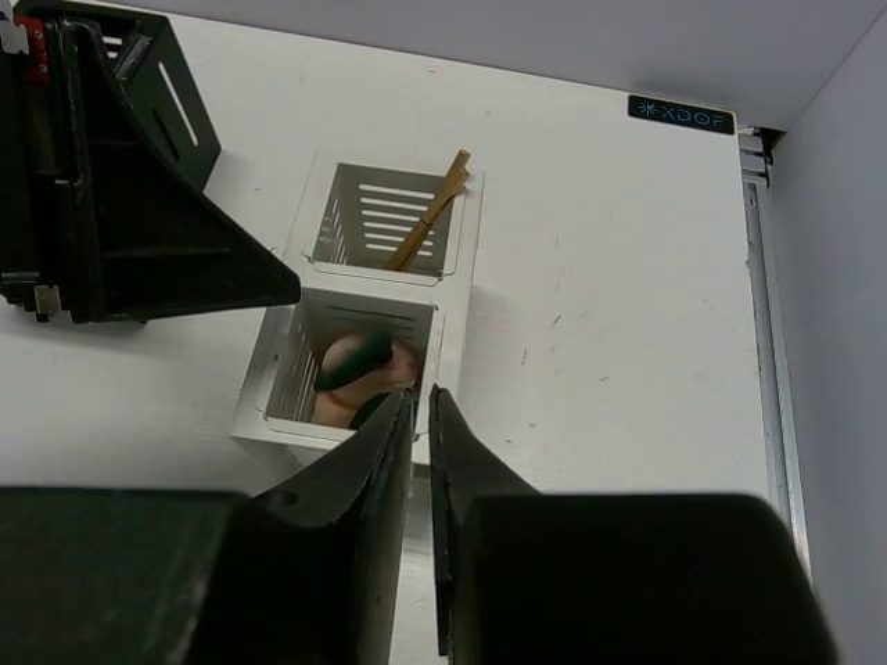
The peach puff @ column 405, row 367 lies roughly 19.2cm from the fingertips.
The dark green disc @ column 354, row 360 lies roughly 17.9cm from the fingertips.
